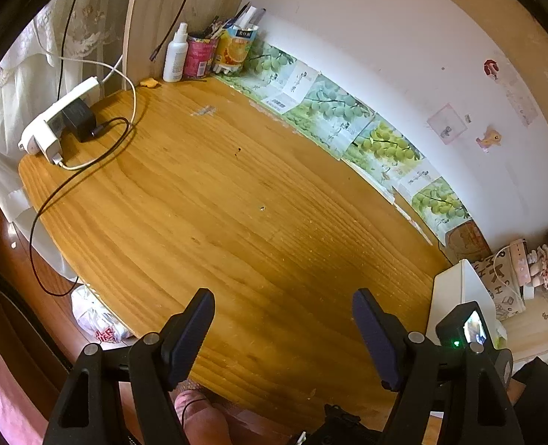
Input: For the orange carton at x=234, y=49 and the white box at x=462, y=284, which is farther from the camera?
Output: the orange carton
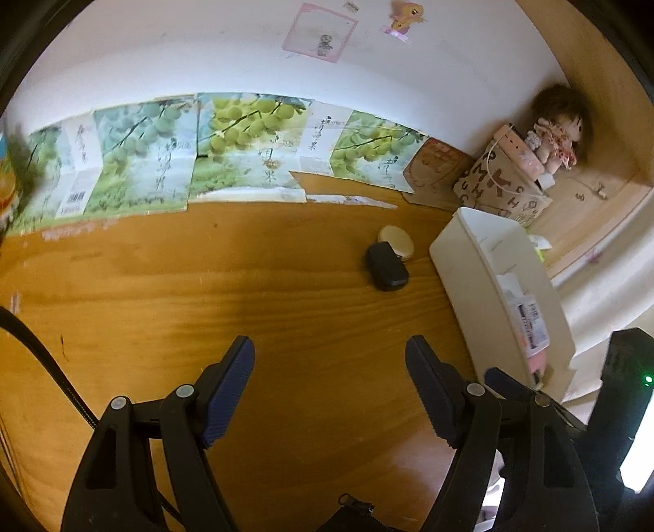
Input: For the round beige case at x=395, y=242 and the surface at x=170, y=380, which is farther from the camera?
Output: the round beige case at x=395, y=242
